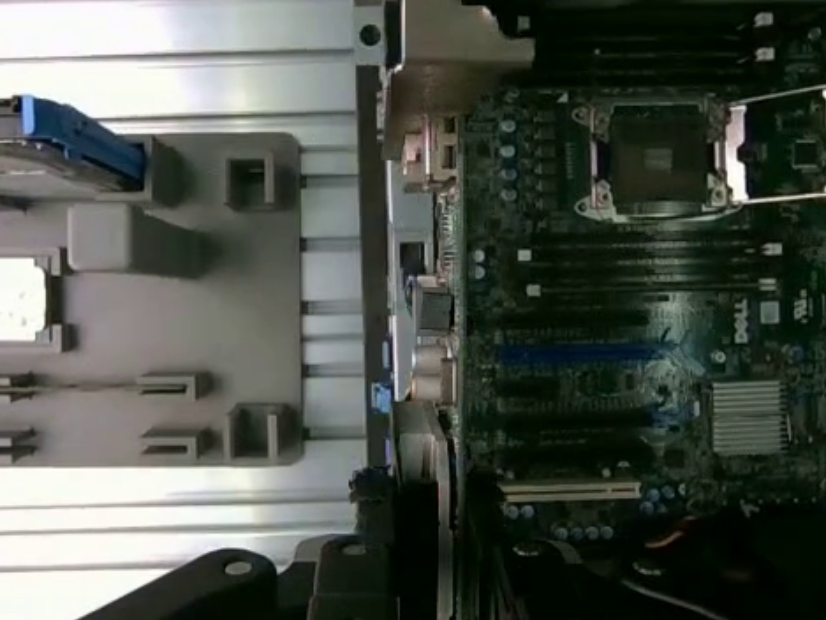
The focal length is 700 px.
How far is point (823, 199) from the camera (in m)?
0.422
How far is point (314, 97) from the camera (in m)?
0.440
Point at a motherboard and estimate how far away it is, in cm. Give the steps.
Pixel: (675, 339)
Opposite edges: (660, 92), (667, 516)
Size in pixels = sqrt((667 - 660)^2 + (516 - 92)^2) = 424 px
Physical size ≈ 25.9 cm
Depth = focal length * physical size / size in pixels = 700 * 25.9 / 424 = 42.8 cm
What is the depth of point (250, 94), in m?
0.440
